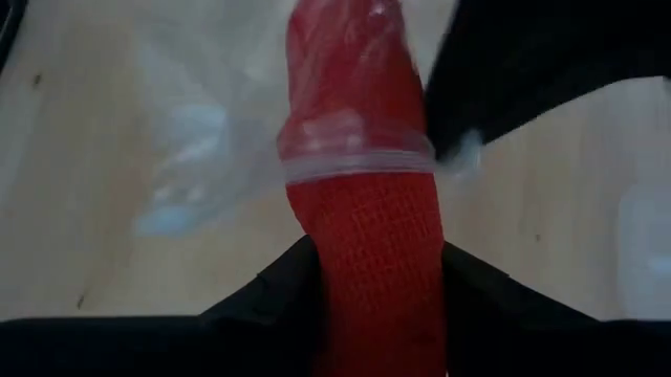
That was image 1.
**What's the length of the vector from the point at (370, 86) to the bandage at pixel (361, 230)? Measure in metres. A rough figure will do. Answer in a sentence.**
A string stretched from the point at (370, 86) to the bandage at pixel (361, 230) would measure 0.04 metres.

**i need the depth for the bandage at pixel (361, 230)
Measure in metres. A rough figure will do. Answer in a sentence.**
The depth of the bandage at pixel (361, 230) is 0.09 metres.

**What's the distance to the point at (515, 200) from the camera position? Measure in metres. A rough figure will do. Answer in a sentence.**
The distance between the lens and the point at (515, 200) is 0.25 metres.

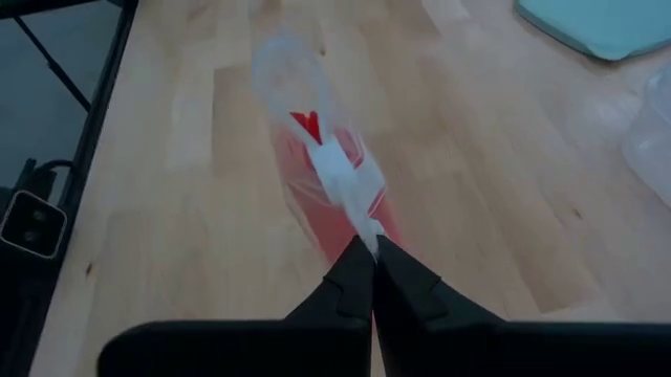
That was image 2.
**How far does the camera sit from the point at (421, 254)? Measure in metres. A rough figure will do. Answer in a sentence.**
The point at (421, 254) lies at roughly 0.24 metres from the camera.

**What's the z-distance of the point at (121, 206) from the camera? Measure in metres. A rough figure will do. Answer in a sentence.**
In camera coordinates, the point at (121, 206) has a depth of 0.29 metres.

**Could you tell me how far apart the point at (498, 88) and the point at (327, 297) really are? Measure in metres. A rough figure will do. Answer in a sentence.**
Going straight from the point at (498, 88) to the point at (327, 297) covers 0.32 metres.

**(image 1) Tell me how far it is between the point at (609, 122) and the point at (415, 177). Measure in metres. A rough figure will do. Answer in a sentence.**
The 3D distance between the point at (609, 122) and the point at (415, 177) comes to 0.26 metres.

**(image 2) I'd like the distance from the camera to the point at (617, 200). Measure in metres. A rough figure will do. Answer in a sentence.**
Relative to the camera, the point at (617, 200) sits at a depth of 0.25 metres.

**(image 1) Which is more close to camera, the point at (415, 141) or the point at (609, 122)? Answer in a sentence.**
Weighing the point at (415, 141) against the point at (609, 122) for camera distance, the nearer is the point at (415, 141).

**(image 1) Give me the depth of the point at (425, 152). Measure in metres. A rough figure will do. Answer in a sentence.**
Looking through the camera, the point at (425, 152) is about 0.10 metres away.

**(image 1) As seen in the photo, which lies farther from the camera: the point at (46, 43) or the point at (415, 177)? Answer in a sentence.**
Seen from the camera, of the point at (46, 43) and the point at (415, 177) the further one is the point at (46, 43).

